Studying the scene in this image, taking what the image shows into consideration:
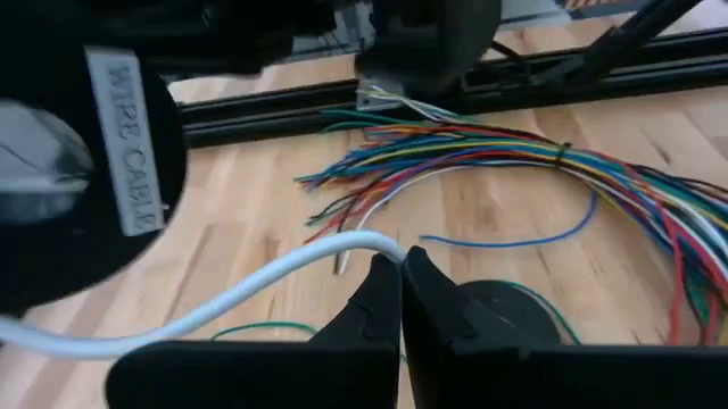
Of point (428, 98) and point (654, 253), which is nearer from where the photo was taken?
point (654, 253)

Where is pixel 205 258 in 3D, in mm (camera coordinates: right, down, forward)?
(-139, 44, 316)

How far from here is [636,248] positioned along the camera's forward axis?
0.250m

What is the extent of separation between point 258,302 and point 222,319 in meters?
0.029

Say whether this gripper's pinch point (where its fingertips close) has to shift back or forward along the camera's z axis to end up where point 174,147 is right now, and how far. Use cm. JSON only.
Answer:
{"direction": "back", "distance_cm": 1.8}

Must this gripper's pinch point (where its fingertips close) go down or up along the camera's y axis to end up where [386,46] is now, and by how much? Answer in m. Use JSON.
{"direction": "up", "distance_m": 0.055}

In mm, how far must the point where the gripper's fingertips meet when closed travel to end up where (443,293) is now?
33

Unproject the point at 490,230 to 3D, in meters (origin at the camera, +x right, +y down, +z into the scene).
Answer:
(0.095, 0.017, 0.282)

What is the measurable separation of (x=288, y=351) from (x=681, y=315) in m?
0.270

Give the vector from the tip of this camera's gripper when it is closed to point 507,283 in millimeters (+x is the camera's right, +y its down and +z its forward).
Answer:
(79, 29, 122)

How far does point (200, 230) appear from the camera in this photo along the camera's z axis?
1.120ft

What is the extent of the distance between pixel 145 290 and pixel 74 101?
27.7 centimetres

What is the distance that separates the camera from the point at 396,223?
303mm

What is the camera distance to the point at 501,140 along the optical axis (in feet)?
1.038

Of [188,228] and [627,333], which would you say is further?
[188,228]

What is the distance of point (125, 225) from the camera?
0.088 m

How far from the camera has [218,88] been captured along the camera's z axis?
0.533 meters

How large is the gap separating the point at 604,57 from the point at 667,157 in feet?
0.341

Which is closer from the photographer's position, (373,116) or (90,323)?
(90,323)

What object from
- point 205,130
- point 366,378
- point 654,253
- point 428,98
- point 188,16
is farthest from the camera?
point 205,130

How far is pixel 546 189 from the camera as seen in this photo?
0.298 meters

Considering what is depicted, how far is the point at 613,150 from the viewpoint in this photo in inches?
12.28

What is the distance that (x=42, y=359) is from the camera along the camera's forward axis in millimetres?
278

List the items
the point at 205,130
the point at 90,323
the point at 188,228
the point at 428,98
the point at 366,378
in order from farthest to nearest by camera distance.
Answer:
the point at 205,130 → the point at 428,98 → the point at 188,228 → the point at 90,323 → the point at 366,378

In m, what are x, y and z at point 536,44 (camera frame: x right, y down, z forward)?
(0.209, -0.202, 0.451)

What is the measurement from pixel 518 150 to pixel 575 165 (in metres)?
0.045

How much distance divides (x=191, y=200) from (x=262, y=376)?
1.241 ft
